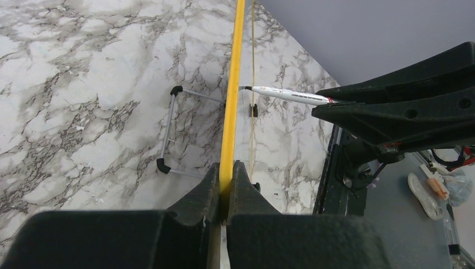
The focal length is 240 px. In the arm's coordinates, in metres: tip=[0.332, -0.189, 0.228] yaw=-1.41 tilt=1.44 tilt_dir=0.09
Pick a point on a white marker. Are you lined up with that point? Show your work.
White marker: at (306, 98)
Spot straight below the gripper: (147, 228)
Gap right in the image ≈ 0.080 m
Gap up in the image ≈ 0.089 m
Image right, in the arm's axes = (cos(yaw), sin(yaw)) = (cos(-1.41), sin(-1.41)) = (0.160, -0.987)
Image up, in the arm's axes = (-sin(yaw), cos(yaw)) = (0.987, 0.160)
Move = gap right * image right + gap up * image up = 0.080 * (0.160, -0.987) + 0.089 * (0.987, 0.160) = (0.101, -0.065) m
Goal = tip + move = (0.332, -0.189) + (0.101, -0.065) = (0.433, -0.254) m
Length of the move = sqrt(0.101^2 + (-0.065)^2) = 0.120 m
Lined up (within 0.02 m)? 0.120 >= 0.02, so no
